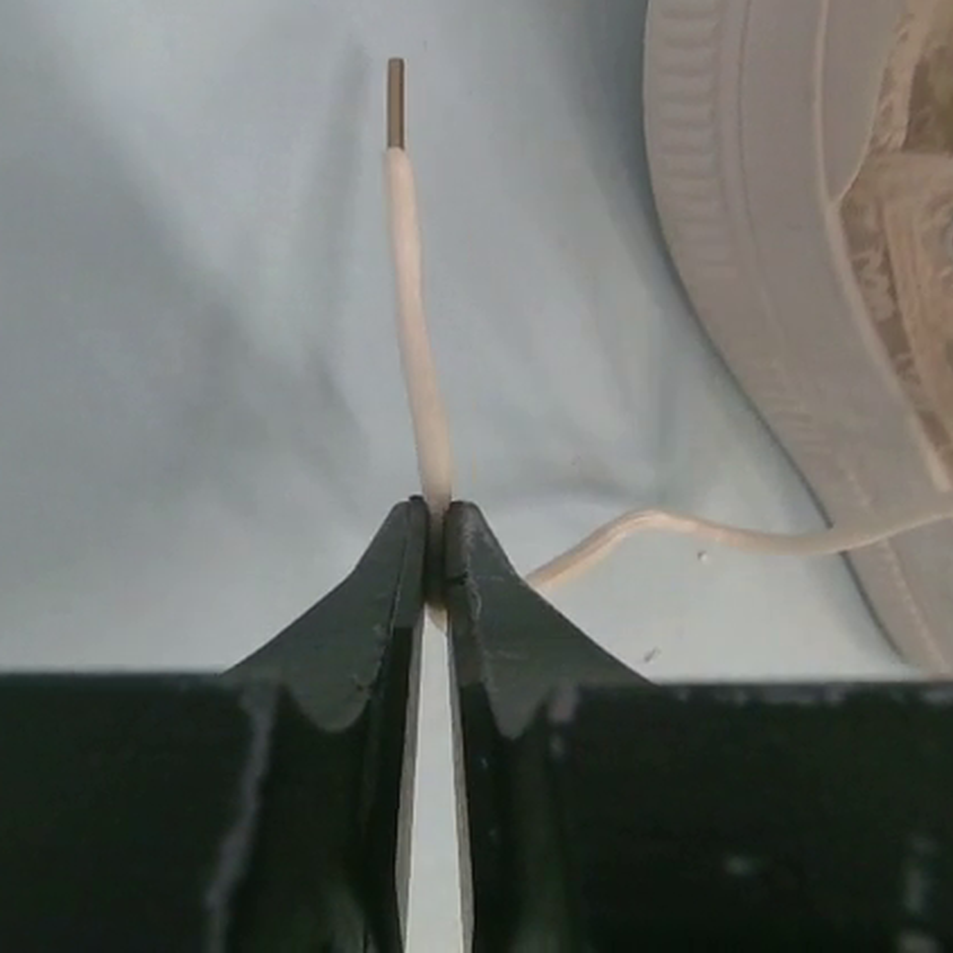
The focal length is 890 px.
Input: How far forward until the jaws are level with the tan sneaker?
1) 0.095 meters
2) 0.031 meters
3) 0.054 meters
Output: 3)
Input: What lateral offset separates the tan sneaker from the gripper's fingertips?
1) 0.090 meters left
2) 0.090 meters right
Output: 2)
